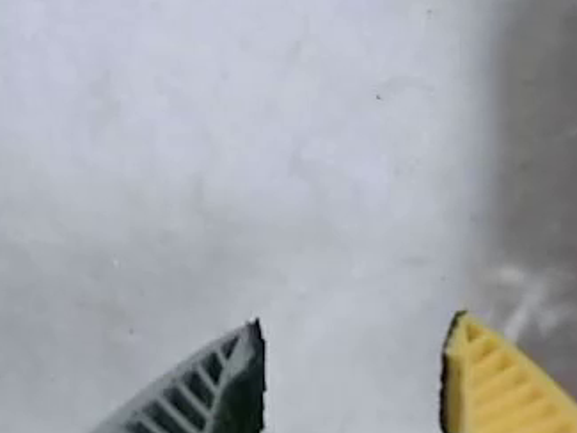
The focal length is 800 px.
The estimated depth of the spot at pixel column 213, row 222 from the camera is 19.1 cm.
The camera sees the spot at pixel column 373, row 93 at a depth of 19.3 cm.
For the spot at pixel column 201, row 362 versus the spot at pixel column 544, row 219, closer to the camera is the spot at pixel column 201, row 362.
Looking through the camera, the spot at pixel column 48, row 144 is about 19.7 cm away.
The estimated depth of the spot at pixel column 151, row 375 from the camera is 18.6 cm.
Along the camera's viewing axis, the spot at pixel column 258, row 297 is 18.7 cm out.
